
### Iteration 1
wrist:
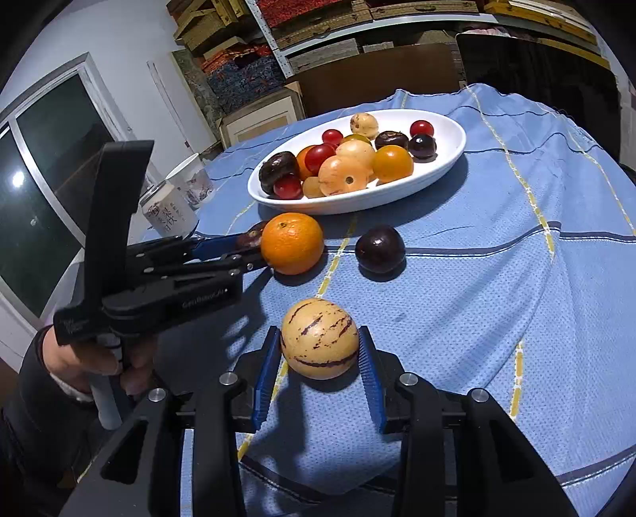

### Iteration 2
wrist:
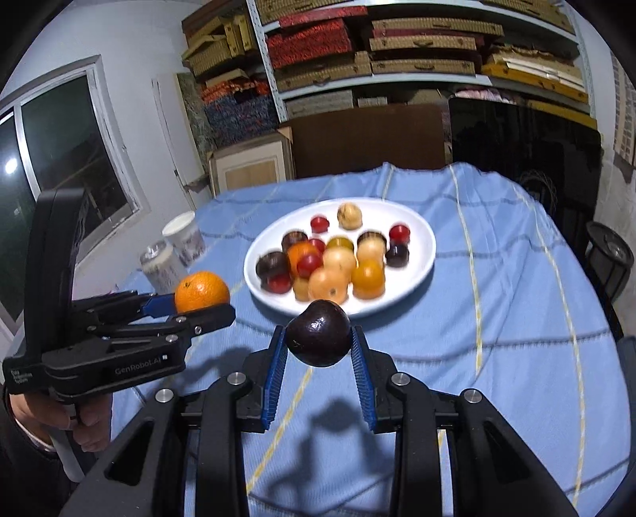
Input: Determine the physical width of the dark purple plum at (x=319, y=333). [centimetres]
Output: 3.1
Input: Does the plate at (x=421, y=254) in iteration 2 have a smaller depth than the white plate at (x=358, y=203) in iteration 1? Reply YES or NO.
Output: NO.
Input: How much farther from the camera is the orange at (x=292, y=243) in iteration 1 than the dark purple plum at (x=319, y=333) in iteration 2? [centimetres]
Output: 5.6
